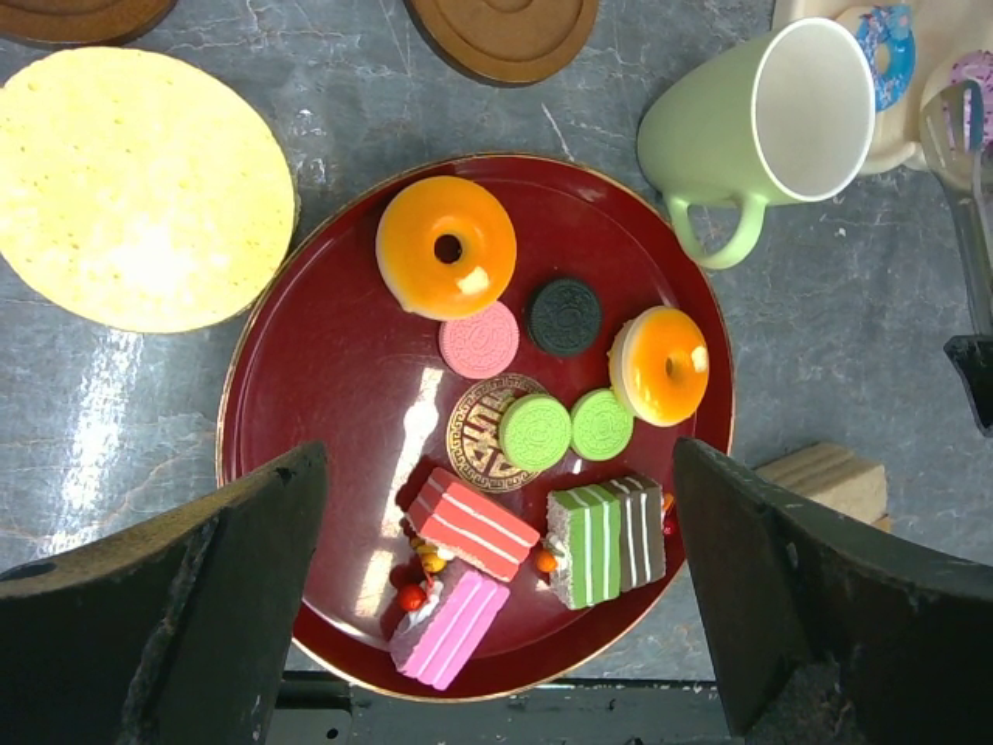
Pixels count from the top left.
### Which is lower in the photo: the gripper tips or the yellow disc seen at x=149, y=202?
the gripper tips

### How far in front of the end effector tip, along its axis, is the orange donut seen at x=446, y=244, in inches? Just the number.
6.2

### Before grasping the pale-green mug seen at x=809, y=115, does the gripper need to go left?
no

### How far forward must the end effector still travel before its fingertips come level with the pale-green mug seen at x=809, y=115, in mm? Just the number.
226

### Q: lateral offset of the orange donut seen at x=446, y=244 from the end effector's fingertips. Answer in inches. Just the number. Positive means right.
-1.0

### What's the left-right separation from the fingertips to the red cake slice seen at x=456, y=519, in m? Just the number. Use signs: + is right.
-0.023

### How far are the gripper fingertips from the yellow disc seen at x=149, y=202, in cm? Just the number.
17.9

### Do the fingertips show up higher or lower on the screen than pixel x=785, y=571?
higher

